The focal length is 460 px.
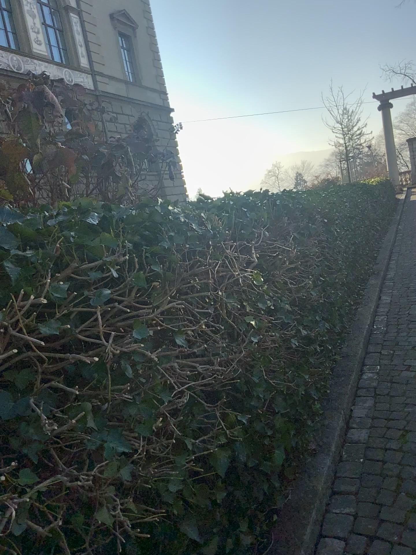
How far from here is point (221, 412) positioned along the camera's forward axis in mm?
1703

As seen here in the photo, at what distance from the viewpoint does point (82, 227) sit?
4.73 ft

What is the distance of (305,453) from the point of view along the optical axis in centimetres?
239

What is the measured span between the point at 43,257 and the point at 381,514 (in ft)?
6.14

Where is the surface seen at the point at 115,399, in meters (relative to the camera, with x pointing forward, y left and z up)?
(1.26, 0.25, -0.35)

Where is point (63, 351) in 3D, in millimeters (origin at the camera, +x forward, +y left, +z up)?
(1278, 401, -222)

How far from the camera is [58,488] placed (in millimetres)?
1036

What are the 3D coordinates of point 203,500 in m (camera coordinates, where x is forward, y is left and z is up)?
(1.45, 0.01, -0.72)

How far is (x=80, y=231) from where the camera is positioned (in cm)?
142

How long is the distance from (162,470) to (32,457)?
419mm

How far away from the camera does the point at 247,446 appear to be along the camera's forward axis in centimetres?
173

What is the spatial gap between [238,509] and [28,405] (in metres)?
0.98

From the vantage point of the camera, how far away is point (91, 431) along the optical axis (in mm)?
1171

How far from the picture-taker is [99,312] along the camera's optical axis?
1.39 metres

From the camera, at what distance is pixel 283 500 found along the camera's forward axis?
210 cm

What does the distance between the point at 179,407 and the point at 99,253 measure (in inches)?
22.7
